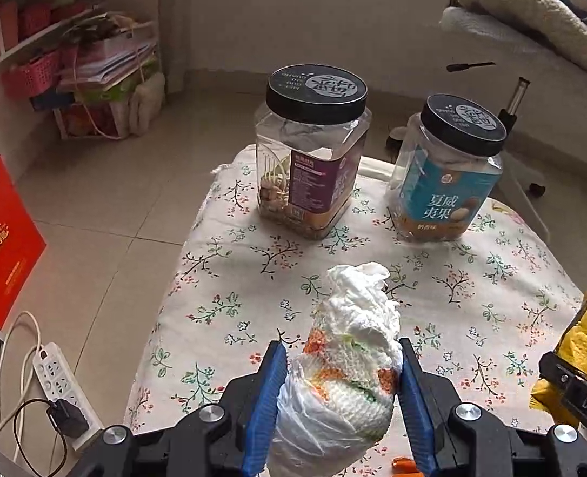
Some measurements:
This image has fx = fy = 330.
Which one is farther, camera-wise: the crumpled white tissue wad at [347, 376] or the spot at [231, 227]?
(a) the crumpled white tissue wad at [347, 376]
(b) the spot at [231, 227]
(b)
Distance to the spot at [554, 24] exceeds distance to the spot at [264, 421] by how much?
(a) 267 millimetres
(b) 132 millimetres
(c) 541 millimetres
(a)
If I'm looking through this camera, how far away is the spot at [397, 351]?
(a) 102 millimetres
(b) 224 millimetres
(c) 492 millimetres
(a)
How far from the camera would you say the spot at [381, 53] is?
(a) 289 millimetres
(b) 543 millimetres
(c) 1021 millimetres
(c)
Is the spot at [525, 331] further away from the camera than the spot at [80, 214]?
(a) No
(b) Yes
(a)
how far apart the spot at [525, 331] and the crumpled white tissue wad at [347, 376]
(a) 333 millimetres
(b) 733 millimetres
(a)
